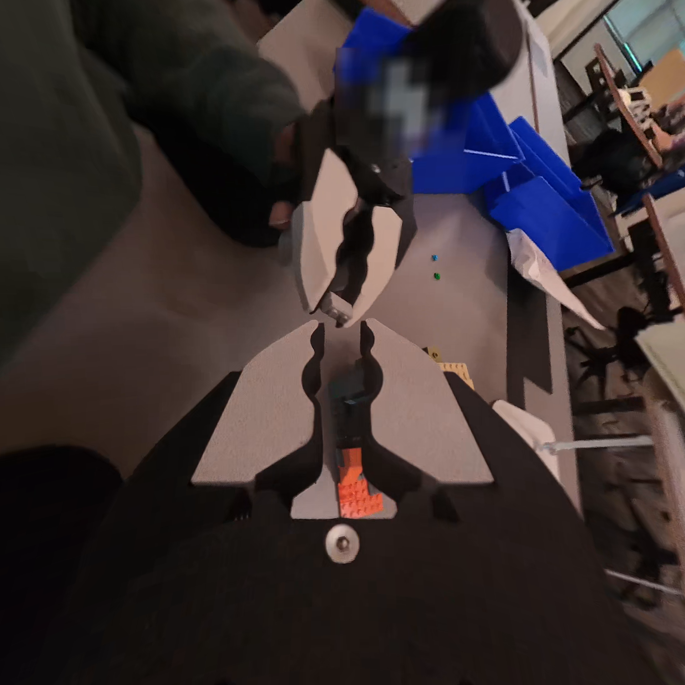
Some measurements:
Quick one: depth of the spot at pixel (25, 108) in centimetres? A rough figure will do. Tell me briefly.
That's 15 cm.
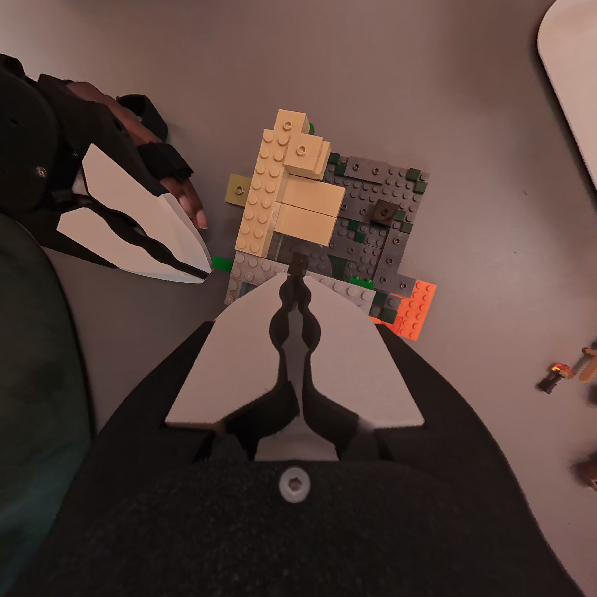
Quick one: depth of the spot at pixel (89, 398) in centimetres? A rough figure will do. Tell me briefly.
That's 30 cm.
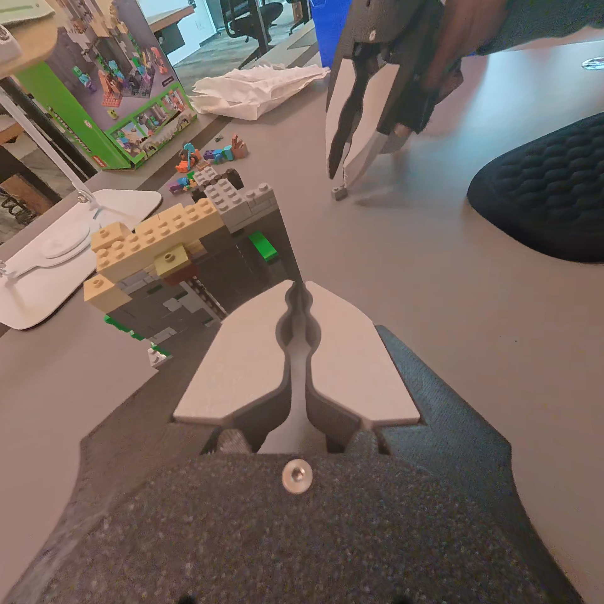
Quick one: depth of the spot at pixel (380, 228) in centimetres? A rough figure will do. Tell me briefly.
That's 23 cm.
